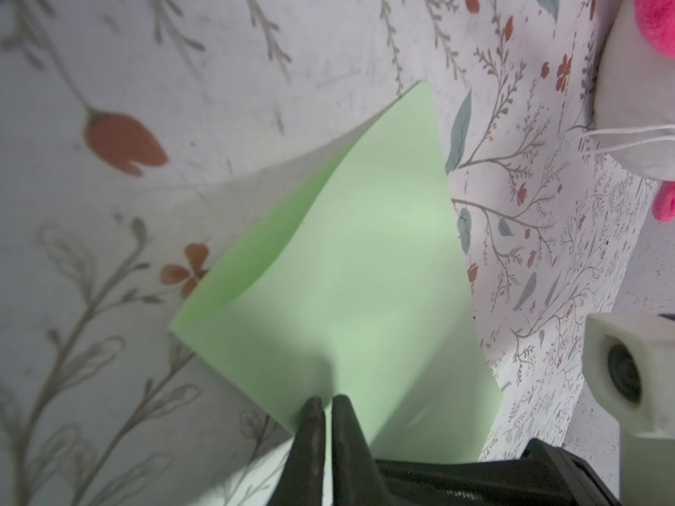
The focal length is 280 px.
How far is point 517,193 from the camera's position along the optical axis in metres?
0.15

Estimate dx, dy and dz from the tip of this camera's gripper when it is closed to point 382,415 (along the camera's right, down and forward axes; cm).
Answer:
(2.2, 1.5, 2.9)

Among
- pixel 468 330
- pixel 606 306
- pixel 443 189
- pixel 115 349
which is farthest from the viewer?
pixel 606 306

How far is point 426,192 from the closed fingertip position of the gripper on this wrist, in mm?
79

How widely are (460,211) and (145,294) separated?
0.12 meters

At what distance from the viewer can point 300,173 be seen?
7.2cm

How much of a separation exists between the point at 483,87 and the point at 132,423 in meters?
0.15

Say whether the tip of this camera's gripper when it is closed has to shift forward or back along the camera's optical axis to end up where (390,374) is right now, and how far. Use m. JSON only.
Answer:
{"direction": "forward", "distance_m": 0.025}

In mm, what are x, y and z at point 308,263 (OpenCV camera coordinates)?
(-8, 3, 79)

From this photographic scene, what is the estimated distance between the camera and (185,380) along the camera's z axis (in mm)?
67

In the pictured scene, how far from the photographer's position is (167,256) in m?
0.06

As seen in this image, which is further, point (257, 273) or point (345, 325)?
point (345, 325)

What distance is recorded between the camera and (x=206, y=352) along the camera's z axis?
0.224 feet

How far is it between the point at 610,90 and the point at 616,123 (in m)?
0.02

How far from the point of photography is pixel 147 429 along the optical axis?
6.5 cm

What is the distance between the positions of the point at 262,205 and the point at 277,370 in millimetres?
45

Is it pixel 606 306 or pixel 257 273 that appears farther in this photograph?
pixel 606 306

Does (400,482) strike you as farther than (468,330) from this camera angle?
No

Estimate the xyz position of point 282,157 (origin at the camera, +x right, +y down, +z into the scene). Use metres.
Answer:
(-0.014, -0.021, 0.068)

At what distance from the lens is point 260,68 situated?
2.36 inches

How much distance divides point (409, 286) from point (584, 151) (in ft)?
0.62

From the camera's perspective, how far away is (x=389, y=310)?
10.7cm

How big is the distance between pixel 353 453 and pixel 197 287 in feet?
0.17

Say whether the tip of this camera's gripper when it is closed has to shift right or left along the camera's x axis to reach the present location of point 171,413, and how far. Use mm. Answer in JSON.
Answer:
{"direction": "left", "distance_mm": 37}

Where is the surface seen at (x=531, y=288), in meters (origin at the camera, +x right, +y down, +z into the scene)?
(0.140, 0.024, 0.208)

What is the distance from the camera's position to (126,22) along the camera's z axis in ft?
0.15

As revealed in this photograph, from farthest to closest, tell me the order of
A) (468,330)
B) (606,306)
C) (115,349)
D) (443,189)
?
(606,306), (468,330), (443,189), (115,349)
